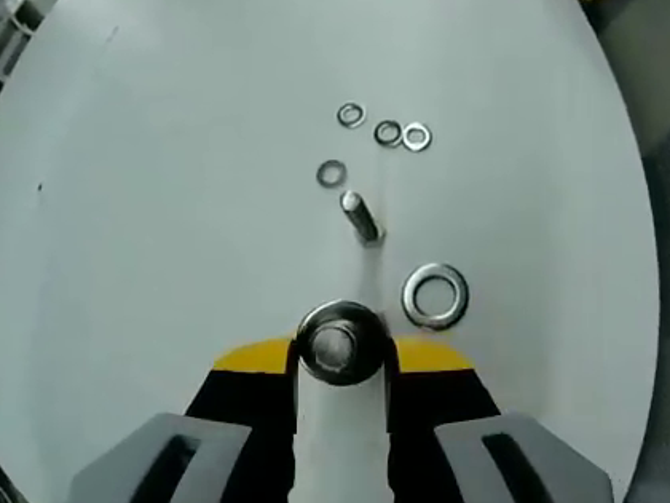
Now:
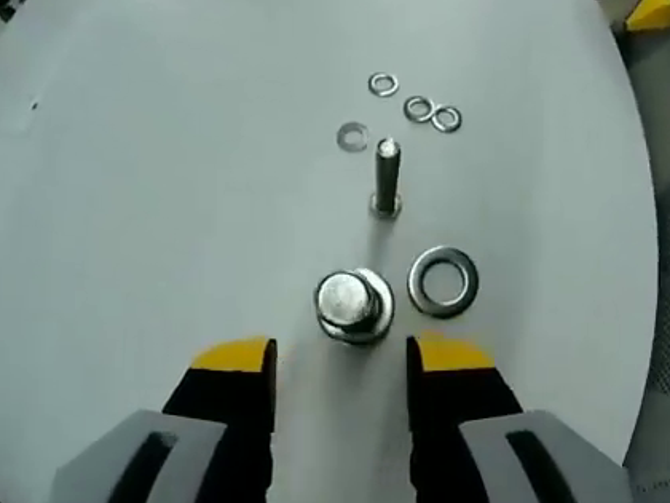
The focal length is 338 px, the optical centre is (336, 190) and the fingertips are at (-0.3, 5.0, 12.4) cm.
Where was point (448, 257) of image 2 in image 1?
[438, 273]
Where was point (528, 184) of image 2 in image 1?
[506, 187]
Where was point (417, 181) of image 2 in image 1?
[396, 206]
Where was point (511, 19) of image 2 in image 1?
[470, 16]
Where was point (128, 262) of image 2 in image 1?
[153, 318]
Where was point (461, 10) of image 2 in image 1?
[419, 16]
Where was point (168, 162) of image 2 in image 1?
[170, 221]
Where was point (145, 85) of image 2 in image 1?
[138, 151]
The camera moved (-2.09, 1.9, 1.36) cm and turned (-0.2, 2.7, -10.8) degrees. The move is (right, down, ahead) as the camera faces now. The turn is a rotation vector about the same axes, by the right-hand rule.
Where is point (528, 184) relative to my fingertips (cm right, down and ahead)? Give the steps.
In image 1: (506, 187)
Lens distortion: too large to triangulate
Estimated depth ≈ 17.5 cm
Right of the camera ≈ 11.3 cm
Down from the camera ≈ -0.3 cm
Offset = (right, down, depth) - fingertips = (11.3, -0.3, 17.5) - (-0.3, 5.0, 12.4) = (11.6, -5.3, 5.1) cm
Between the fingers? no
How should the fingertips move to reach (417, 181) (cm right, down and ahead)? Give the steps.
In image 1: (396, 206)
Lens distortion: small
Without the rotation = (396, 206) rotated by (0.2, -2.7, 10.8) degrees = (376, 214)
Disparity in x = 376 - 417 = -41 px
Pixels from centre = 376 - 336 = 40 px
Depth = (focal length × move right - pixels from centre × move ahead) / disparity = (338 × (-2.09) - 40 × 1.36) / (-41) = (-706.42 - 54.4) / (-41) = -760.82 / (-41) = 18.6 cm
Right of the camera = (x - centre x) × depth / focal length = (417 - 336) × 18.6 / 338 = 4.5 cm
Down from the camera = (y - centre y) × depth / focal length = (181 - 190) × 18.6 / 338 = -0.5 cm
Offset = (right, down, depth) - fingertips = (4.5, -0.5, 18.6) - (-0.3, 5.0, 12.4) = (4.8, -5.5, 6.2) cm
Between the fingers? no
